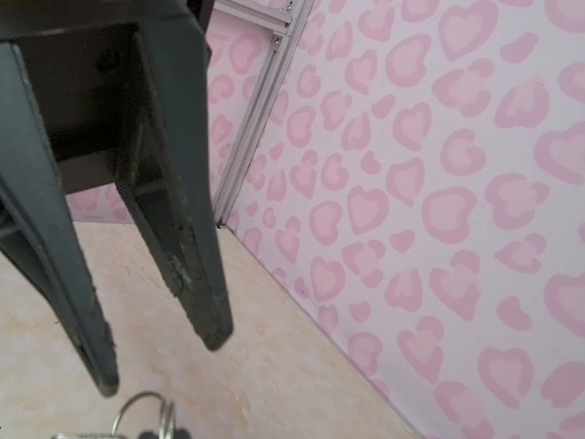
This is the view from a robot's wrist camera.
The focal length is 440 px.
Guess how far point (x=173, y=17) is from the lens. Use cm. The camera is 11.8 cm from point (x=173, y=17).
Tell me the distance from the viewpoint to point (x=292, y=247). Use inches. 33.8 in or so.
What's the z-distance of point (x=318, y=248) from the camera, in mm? Somewhere near 820 mm.
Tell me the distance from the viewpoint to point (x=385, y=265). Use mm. Roughly 736 mm.
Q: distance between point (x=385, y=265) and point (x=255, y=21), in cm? The distance is about 44.5 cm.
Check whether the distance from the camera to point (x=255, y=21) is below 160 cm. yes
